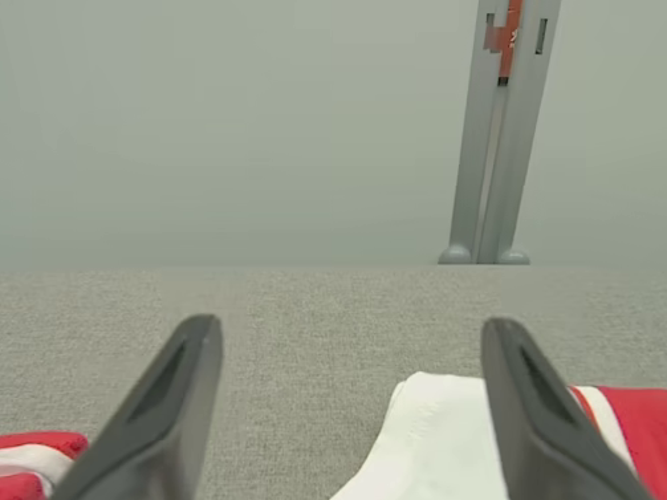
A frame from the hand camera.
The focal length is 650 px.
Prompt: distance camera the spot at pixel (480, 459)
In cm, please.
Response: 25.7 cm

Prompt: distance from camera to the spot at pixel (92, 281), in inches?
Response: 16.9 in

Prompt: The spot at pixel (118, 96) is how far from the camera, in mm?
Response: 688 mm

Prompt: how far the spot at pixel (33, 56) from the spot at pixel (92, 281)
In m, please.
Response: 0.352 m

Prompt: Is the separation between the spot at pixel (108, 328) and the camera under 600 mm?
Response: yep

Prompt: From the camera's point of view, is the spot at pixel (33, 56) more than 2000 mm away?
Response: nope

